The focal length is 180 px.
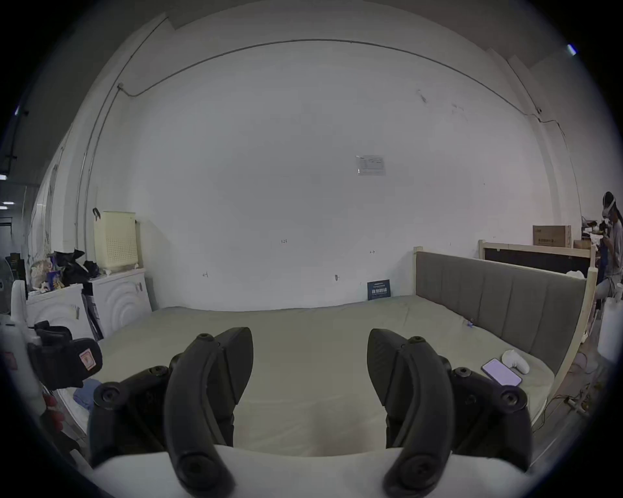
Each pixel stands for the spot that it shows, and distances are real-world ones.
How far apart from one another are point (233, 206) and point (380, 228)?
1.054 metres

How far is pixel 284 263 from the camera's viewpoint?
1.233 meters

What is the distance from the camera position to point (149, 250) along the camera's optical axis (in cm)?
122.1

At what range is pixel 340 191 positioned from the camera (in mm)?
1226

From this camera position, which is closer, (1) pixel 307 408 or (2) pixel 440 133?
(1) pixel 307 408

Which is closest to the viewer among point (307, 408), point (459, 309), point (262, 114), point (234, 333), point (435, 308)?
point (234, 333)

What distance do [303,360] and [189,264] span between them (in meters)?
1.139

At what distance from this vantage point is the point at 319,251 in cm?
123.7

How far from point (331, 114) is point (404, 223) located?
3.333ft

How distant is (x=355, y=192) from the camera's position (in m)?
1.227

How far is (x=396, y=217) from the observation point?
4.062 ft

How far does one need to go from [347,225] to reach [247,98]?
1368mm

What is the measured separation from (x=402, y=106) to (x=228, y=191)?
164.8 cm

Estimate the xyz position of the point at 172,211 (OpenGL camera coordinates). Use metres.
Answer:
(-1.136, 0.307, -1.210)

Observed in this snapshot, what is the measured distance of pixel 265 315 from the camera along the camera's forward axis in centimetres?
109.0

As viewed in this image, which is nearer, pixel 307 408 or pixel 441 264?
pixel 307 408

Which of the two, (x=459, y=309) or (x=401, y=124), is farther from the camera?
(x=401, y=124)

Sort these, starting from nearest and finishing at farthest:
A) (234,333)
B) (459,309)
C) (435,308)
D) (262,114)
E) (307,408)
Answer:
(234,333) < (307,408) < (459,309) < (435,308) < (262,114)

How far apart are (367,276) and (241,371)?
49.14 inches

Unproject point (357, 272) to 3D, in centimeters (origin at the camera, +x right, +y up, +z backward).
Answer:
(31.7, -15.8, -124.6)

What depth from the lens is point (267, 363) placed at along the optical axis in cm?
60.4

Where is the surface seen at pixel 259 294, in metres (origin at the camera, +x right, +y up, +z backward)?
(-0.368, -0.316, -1.233)

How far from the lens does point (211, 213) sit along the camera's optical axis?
121.6cm
